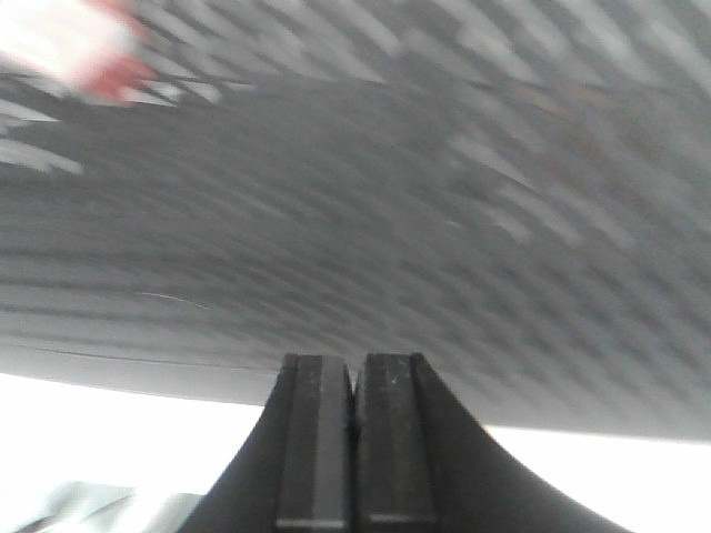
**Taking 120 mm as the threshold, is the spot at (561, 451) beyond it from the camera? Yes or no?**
Yes.

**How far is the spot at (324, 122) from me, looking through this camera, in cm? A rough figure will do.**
It's 18 cm away.

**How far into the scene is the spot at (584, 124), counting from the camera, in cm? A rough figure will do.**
It's roughly 17 cm from the lens.

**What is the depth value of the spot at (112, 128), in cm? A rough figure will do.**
Around 20 cm.

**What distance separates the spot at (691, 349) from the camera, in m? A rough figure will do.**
The depth is 0.20 m.

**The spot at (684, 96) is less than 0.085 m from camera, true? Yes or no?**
No.

